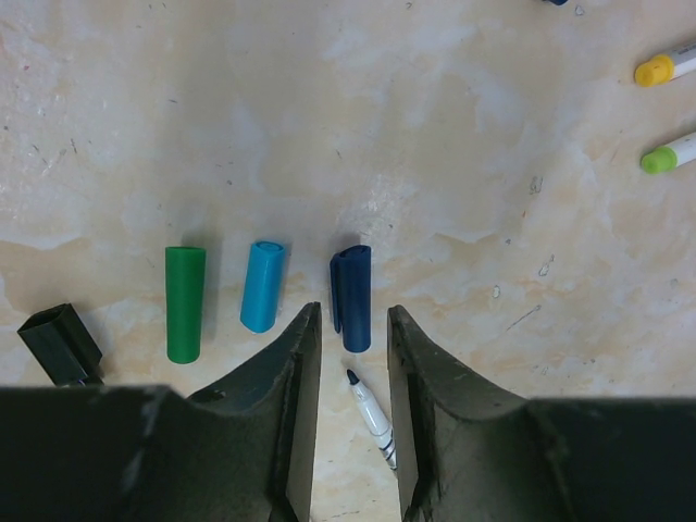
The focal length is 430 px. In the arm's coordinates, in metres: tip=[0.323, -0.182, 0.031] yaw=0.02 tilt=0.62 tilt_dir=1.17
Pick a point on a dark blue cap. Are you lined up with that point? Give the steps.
Dark blue cap: pixel (350, 287)
Going straight down, the gripper lands at: (350, 307)
Gap right in the image ~ 0.000 m
Gap up in the image ~ 0.008 m
Image right, in the arm's axes = (cos(yaw), sin(yaw)) = (cos(0.02), sin(0.02)) = (1.000, 0.020)
Image up, in the arm's axes = (-sin(yaw), cos(yaw)) = (-0.020, 1.000)
Move = gap right * image right + gap up * image up = 0.000 * (1.000, 0.020) + 0.008 * (-0.020, 1.000) = (0.000, 0.008) m
Target = tip + move = (0.323, -0.182) + (0.000, 0.008) = (0.323, -0.174) m
Distance to move = sqrt(0.000**2 + 0.008**2) = 0.008 m
Lined up (within 0.02 m)? 0.008 < 0.02, so yes
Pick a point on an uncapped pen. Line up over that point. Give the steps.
Uncapped pen: pixel (372, 413)
Going straight down, the gripper lands at: (350, 307)
Gap right in the image ~ 0.011 m
Gap up in the image ~ -0.054 m
Image right, in the arm's axes = (cos(yaw), sin(yaw)) = (cos(0.02), sin(0.02)) = (1.000, 0.020)
Image up, in the arm's axes = (-sin(yaw), cos(yaw)) = (-0.020, 1.000)
Move = gap right * image right + gap up * image up = 0.011 * (1.000, 0.020) + (-0.054) * (-0.020, 1.000) = (0.012, -0.054) m
Target = tip + move = (0.323, -0.182) + (0.012, -0.054) = (0.335, -0.236) m
Distance to move = sqrt(0.012**2 + (-0.054)**2) = 0.055 m
Lined up to begin with (within 0.02 m)? 0.055 >= 0.02, so no
